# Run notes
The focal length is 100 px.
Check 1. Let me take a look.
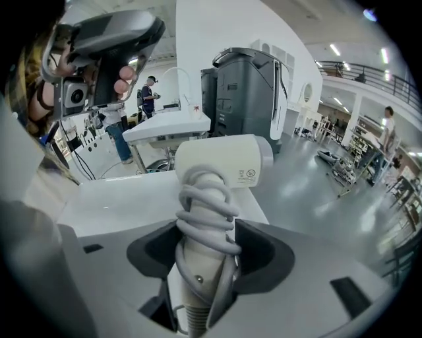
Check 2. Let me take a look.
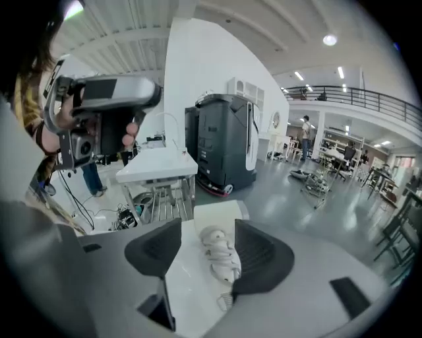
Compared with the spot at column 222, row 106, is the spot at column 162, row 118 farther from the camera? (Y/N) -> Y.
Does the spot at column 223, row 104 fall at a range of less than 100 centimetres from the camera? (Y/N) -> Y.
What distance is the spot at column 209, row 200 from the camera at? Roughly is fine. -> That's 100 centimetres.
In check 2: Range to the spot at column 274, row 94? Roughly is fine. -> Somewhere near 215 centimetres.
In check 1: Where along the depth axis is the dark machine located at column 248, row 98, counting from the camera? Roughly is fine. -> I'd estimate 63 centimetres.
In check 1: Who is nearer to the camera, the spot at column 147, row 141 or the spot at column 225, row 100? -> The spot at column 147, row 141 is closer to the camera.
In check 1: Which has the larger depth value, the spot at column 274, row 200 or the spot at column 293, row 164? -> Farther: the spot at column 293, row 164
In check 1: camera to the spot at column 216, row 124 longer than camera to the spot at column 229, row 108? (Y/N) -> Y.
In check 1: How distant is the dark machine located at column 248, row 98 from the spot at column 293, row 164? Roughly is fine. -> Roughly 95 centimetres.
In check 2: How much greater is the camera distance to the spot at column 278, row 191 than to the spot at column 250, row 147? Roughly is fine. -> Close to 17 centimetres.
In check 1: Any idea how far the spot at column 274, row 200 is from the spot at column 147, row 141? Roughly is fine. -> Just about 92 centimetres.
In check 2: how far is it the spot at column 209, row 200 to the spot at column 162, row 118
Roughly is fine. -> About 313 centimetres apart.
